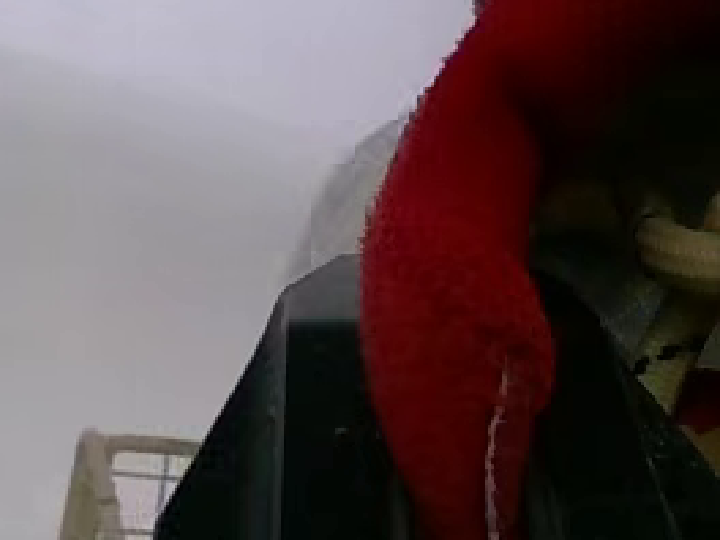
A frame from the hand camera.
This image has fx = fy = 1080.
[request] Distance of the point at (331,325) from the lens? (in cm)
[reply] 7.1 cm
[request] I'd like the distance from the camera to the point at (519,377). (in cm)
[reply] 6.2 cm
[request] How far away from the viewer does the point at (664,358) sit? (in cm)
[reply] 8.6 cm
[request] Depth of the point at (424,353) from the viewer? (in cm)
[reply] 6.2 cm
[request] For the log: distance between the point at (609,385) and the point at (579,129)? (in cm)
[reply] 1.9 cm
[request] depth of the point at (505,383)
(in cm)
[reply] 6.2 cm
